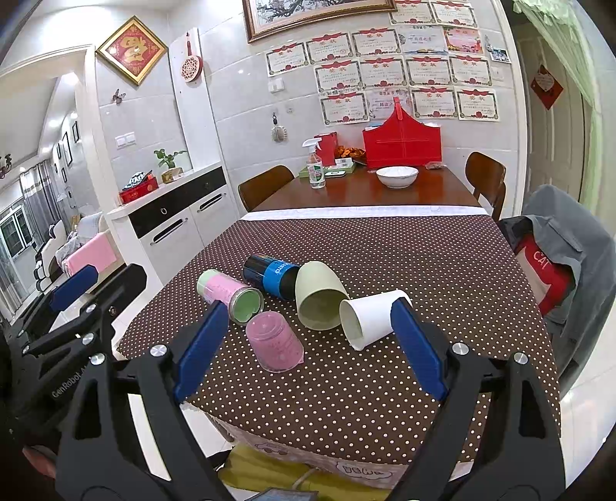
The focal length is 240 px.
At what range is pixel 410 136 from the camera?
1.045 metres

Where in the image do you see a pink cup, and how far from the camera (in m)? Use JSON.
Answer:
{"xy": [275, 340], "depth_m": 0.273}

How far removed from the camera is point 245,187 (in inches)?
42.02

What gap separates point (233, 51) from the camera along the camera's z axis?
1230mm

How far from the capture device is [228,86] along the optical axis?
1380mm

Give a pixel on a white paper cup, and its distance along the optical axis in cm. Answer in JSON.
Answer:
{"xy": [369, 317], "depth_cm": 27.6}

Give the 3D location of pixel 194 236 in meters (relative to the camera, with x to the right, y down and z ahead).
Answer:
(-0.762, -0.007, 1.449)

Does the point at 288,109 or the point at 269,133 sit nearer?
the point at 288,109

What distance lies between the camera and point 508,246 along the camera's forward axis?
0.401 meters

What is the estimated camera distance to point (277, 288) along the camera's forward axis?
393mm

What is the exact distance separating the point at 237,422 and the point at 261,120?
5.312 ft

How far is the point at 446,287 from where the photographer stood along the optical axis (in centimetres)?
36.1

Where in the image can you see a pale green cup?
[319,296]

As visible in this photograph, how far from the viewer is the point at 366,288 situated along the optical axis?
1.349 ft

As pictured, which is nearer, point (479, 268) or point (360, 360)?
point (360, 360)

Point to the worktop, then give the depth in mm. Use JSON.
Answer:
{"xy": [385, 251], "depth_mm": 503}

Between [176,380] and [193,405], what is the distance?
29.8 centimetres

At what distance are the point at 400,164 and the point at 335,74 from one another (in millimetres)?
671

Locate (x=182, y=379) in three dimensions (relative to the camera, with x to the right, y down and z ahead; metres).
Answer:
(-0.044, 0.049, 0.063)

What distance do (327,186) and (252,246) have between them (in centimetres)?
49.8

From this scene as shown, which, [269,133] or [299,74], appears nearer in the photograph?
[299,74]
